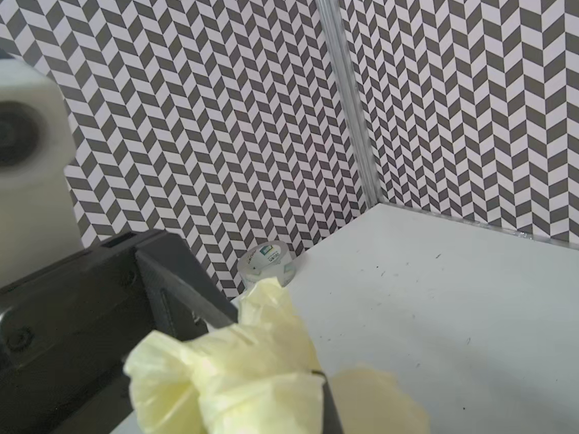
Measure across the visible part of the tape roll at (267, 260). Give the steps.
True size ≈ 11.2 cm
Opposite edges: (237, 267), (293, 261)
Apparent size = √((293 − 237)² + (267 − 261)²) = 56 px
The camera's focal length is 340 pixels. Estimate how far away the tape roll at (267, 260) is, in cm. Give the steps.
Distance = focal length × true size ÷ apparent size = 340 × 11.2 ÷ 56 = 68.0 cm
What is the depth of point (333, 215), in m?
0.828
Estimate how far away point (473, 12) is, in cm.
48.8
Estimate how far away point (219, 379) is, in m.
0.080
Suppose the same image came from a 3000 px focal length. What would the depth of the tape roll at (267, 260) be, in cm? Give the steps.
Distance = focal length × true size ÷ apparent size = 3000 × 11.2 ÷ 56 = 600.0 cm
